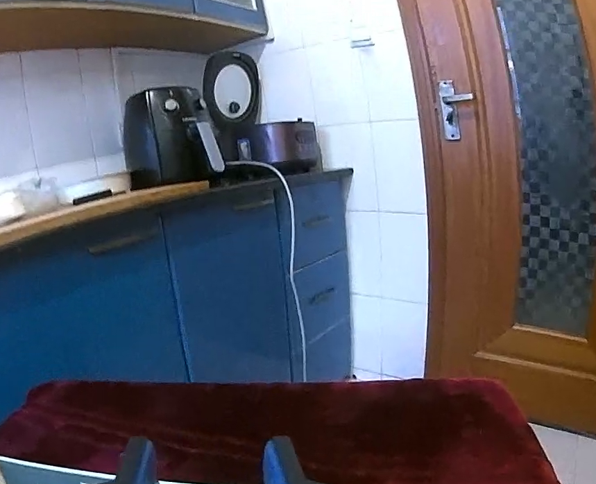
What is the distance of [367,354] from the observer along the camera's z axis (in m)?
1.541

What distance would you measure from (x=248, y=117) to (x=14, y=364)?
3.853ft

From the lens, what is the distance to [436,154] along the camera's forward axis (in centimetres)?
124.0

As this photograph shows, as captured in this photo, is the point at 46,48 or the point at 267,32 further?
the point at 267,32

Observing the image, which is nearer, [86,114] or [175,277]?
[175,277]

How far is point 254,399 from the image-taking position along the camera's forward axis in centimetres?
42.9

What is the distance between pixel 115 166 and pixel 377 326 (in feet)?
3.442

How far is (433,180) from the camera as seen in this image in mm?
1263

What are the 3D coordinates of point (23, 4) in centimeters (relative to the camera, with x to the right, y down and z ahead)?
(-55.8, -59.2, 71.3)

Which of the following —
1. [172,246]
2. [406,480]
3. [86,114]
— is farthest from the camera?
[86,114]

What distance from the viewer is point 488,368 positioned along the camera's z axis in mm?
1243

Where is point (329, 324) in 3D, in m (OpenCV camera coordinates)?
(0.106, 0.269, 1.398)

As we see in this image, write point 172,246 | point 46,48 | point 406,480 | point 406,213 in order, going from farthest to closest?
point 406,213, point 46,48, point 172,246, point 406,480

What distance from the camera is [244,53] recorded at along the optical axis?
1.412 meters

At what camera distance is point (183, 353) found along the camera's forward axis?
0.864m

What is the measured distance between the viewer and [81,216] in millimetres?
645

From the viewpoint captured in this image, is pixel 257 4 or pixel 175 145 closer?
pixel 175 145

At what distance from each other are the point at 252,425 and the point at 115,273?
18.21 inches

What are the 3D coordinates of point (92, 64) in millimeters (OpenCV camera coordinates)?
(-611, -611, 1182)

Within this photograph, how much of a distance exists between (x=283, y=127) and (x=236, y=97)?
0.937ft

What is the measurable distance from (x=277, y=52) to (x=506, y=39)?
79.5 cm

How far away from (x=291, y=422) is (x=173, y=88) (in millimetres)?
968

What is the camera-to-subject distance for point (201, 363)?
2.990 feet
